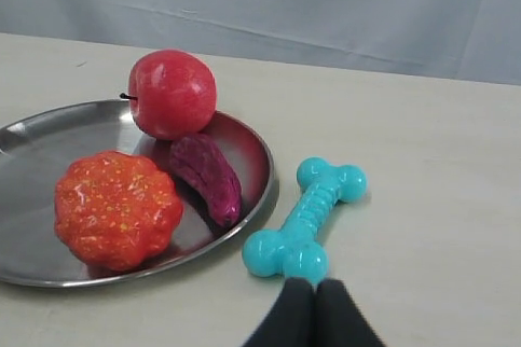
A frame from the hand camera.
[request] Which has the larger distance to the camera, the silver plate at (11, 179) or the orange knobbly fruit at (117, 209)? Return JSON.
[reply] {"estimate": "silver plate"}
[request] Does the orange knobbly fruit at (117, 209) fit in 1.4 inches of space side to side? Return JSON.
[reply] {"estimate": false}
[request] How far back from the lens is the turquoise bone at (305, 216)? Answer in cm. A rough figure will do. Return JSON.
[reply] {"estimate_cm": 38}
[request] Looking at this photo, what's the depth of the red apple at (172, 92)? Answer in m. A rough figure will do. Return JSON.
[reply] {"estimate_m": 0.46}
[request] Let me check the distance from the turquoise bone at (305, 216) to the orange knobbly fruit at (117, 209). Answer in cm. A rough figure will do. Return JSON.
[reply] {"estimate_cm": 13}
